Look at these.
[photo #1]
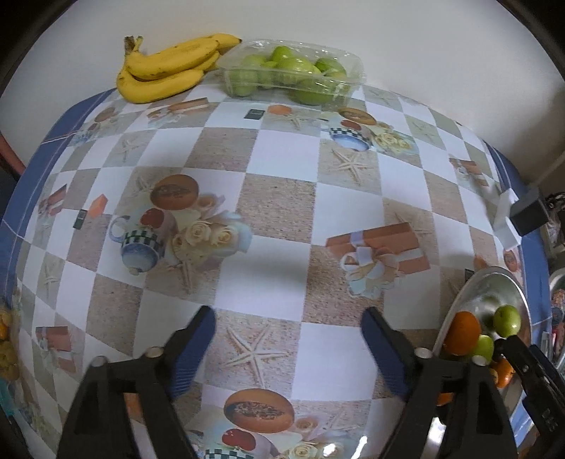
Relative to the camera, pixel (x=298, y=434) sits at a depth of 12.1 centimetres.
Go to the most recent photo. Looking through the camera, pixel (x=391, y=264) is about 17.1 centimetres away.
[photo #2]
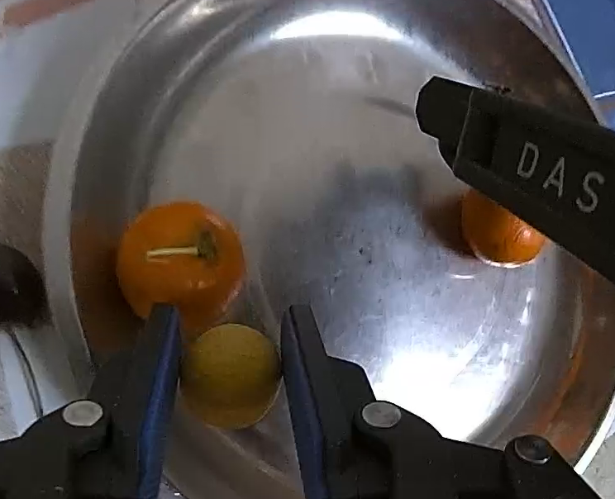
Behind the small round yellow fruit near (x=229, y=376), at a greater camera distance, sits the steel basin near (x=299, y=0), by 6.9 centimetres.
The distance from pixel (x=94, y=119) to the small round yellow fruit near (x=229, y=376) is 7.9 centimetres.
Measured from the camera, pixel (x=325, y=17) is 18.7 centimetres away.
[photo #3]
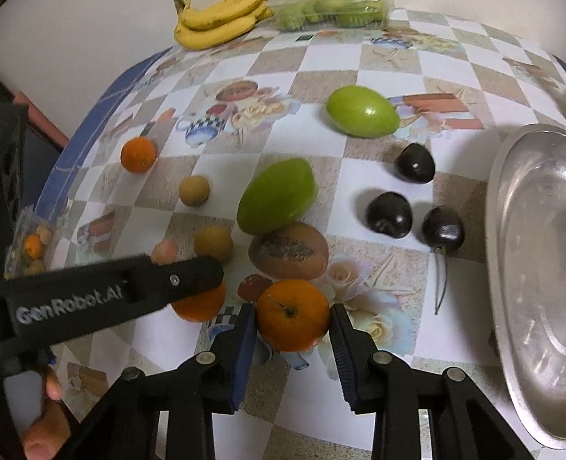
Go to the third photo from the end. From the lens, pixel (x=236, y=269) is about 16.2 centimetres away.
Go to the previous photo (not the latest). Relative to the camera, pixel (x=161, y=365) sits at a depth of 9.1 centimetres.
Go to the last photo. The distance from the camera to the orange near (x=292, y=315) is 10.7 centimetres.
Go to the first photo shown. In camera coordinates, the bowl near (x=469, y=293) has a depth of 14.4 centimetres.
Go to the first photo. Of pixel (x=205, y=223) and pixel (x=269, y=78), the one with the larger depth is pixel (x=269, y=78).
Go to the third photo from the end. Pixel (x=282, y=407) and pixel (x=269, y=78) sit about 34.2 centimetres from each other.
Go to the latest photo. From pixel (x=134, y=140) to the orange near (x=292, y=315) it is 23.9 centimetres.
